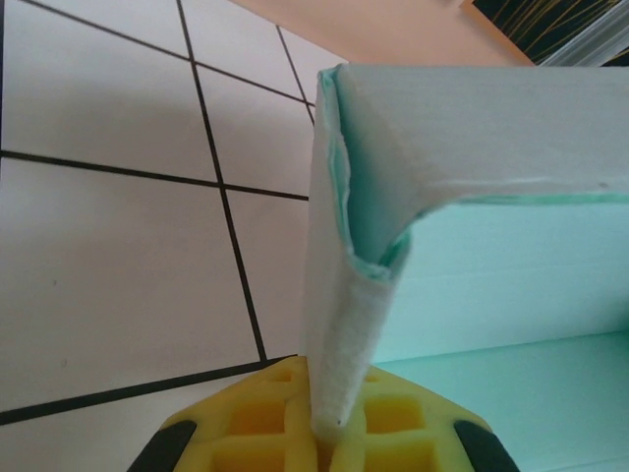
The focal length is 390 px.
### How far are point (167, 113) and the paper box at (491, 275) from each other? A rough figure will do. Tell me briefly.
Looks like 19 centimetres.

### Estimate the true distance between point (27, 203) and point (130, 63). A rough figure will do. Tell me briefly.
Approximately 11 centimetres.

### The paper box at (491, 275) is how far from the camera? A rough figure will do. Tell me briefly.
Maybe 10 centimetres.

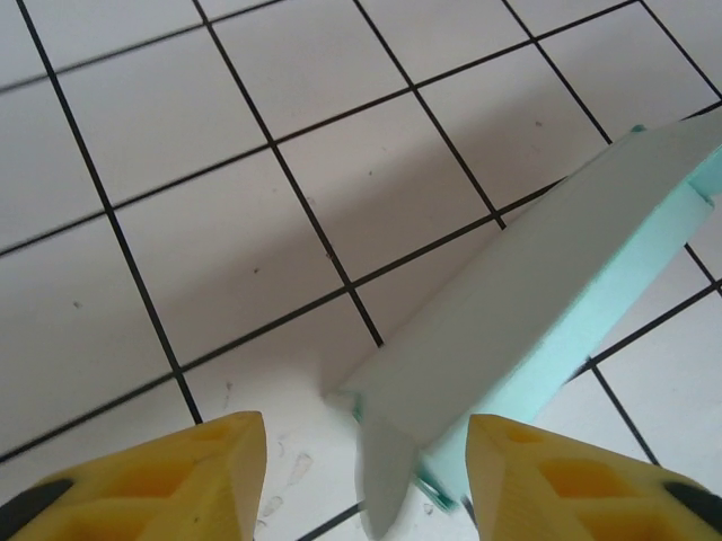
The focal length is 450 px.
### How far are point (144, 369) and point (302, 524) from each other? A rough figure will do. Tell me briefly.
Looks like 11 centimetres.

### Estimate the true distance between point (666, 493) and point (477, 154). A rough figure will do. Tell me briefly.
Approximately 24 centimetres.

### Point (666, 493) is how far from the camera? A rough figure will do. Tell me briefly.
Maybe 6 centimetres.

